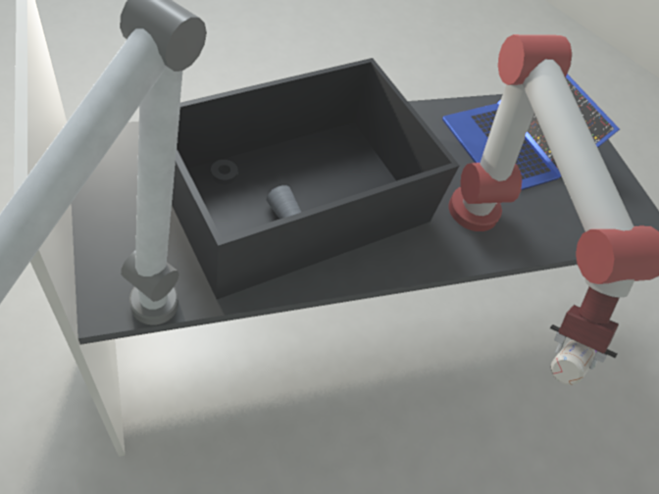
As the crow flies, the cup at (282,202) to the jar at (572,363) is 72 centimetres.
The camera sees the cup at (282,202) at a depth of 143 centimetres.
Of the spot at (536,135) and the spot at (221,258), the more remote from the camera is the spot at (536,135).
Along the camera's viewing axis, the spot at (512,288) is 258 centimetres out.
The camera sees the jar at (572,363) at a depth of 117 centimetres.
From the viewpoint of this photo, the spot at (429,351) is 234 centimetres away.
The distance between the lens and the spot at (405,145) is 153 centimetres.
